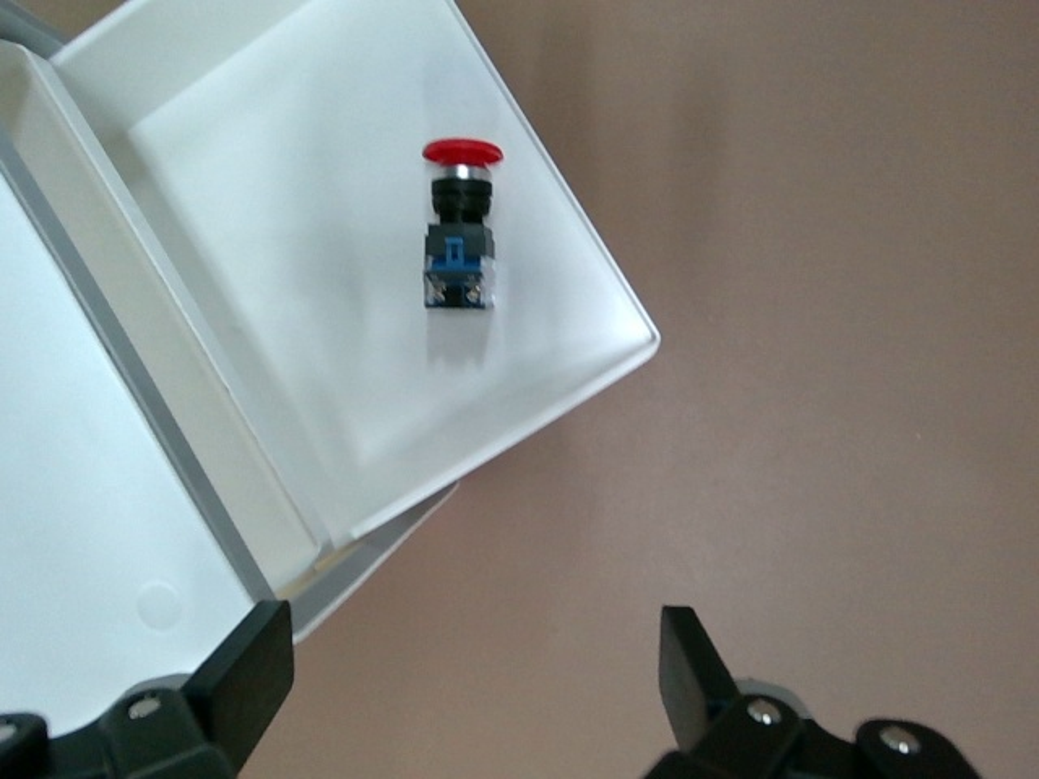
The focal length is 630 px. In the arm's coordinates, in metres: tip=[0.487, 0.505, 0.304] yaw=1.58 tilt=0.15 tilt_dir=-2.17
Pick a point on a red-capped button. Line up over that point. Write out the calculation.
Red-capped button: at (448, 150)
Where the gripper would land: (558, 459)
Offset right in the picture: about -0.036 m
Offset up in the picture: about 0.169 m
Picture right, in the arm's axes = (cos(yaw), sin(yaw)) = (cos(1.58), sin(1.58)) = (-0.009, 1.000)
Picture up, in the arm's axes = (-sin(yaw), cos(yaw)) = (-1.000, -0.009)
Move = offset right * picture right + offset up * picture up = -0.036 * (-0.009, 1.000) + 0.169 * (-1.000, -0.009) = (-0.169, -0.038) m
Goal = tip + move = (0.487, 0.505) + (-0.169, -0.038) = (0.318, 0.467) m
Length of the move = sqrt((-0.169)^2 + (-0.038)^2) = 0.173 m
Already lined up (within 0.02 m)? 0.173 >= 0.02, so no
